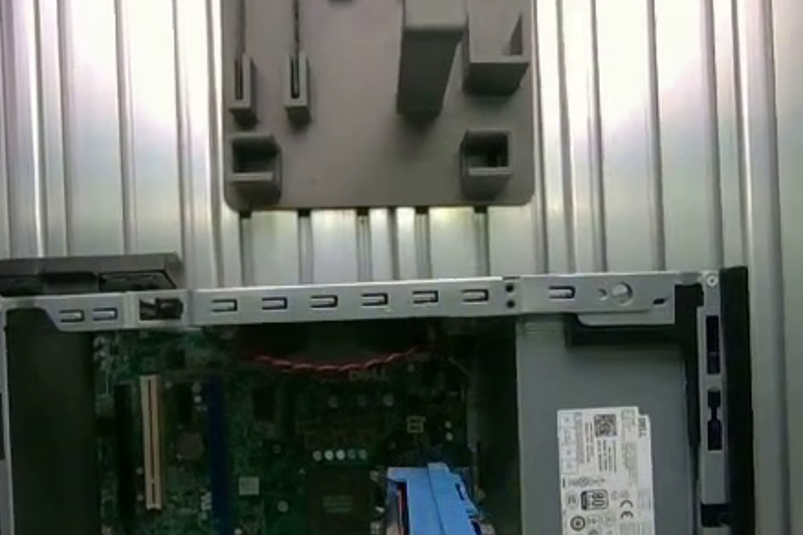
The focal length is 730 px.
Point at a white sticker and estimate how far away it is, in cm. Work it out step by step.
Pixel: (605, 444)
Opposite edges: (562, 494), (652, 490)
Apparent size = sqrt((652 - 562)^2 + (494 - 490)^2) = 90 px
Actual size: about 4.1 cm
Depth = focal length * actual size / apparent size = 730 * 4.1 / 90 = 33.3 cm
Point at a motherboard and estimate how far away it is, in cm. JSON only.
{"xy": [242, 460], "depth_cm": 47.5}
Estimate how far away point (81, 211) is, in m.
0.495
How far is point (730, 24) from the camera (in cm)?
49.0
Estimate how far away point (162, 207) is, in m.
0.494
